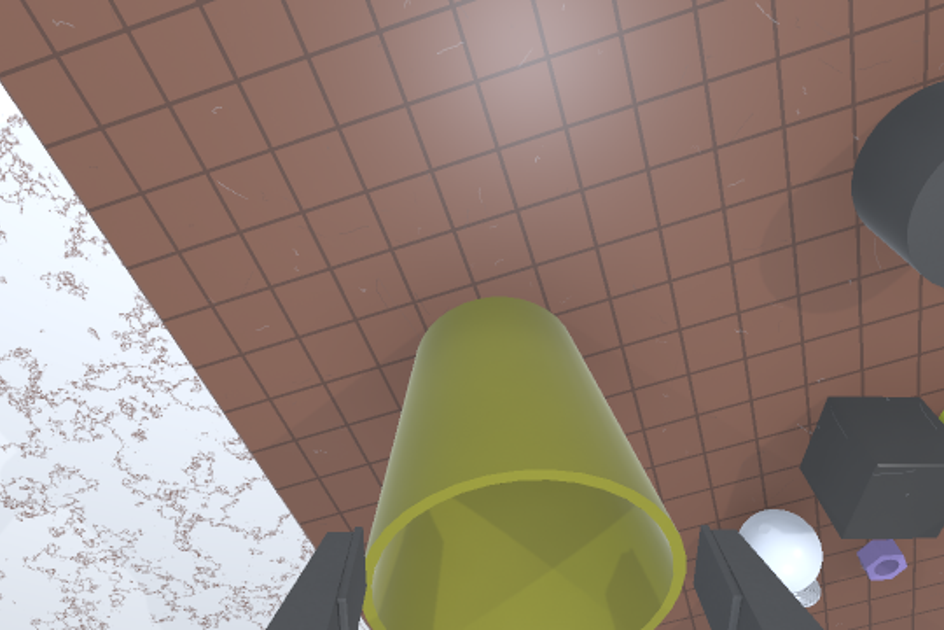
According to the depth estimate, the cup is 228 mm from the camera.
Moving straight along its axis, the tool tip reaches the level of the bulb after 115 mm.
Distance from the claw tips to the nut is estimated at 243 mm.
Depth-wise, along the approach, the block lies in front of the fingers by 95 mm.
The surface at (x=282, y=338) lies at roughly 241 mm from the camera.
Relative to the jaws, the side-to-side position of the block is 124 mm to the right.
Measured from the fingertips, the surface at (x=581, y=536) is 88 mm away.
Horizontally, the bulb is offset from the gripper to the right.
